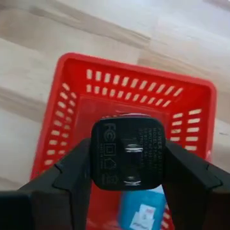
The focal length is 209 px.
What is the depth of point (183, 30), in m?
0.217
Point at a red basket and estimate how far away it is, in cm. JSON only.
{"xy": [77, 121], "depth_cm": 19.1}
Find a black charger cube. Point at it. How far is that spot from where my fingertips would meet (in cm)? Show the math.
Where the fingertips would meet: at (129, 149), depth ≈ 10.9 cm
Black charger cube: at (127, 153), depth ≈ 9.0 cm
Forward = object depth − fingertip depth = 9.0 − 10.9 = -1.9 cm
Right of the fingertips ≈ -0.3 cm
Down from the fingertips ≈ -0.1 cm
Distance = √(forward² + right² + down²) = √((-1.9)² + (-0.3)² + (-0.1)²) = 1.9 cm
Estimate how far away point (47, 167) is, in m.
0.145
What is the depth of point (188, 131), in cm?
17.0
